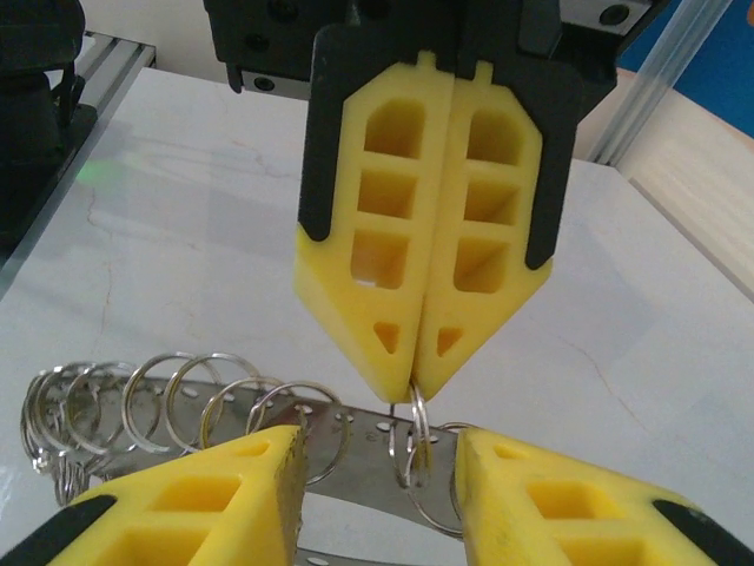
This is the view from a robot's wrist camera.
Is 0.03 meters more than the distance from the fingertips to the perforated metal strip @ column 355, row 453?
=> yes
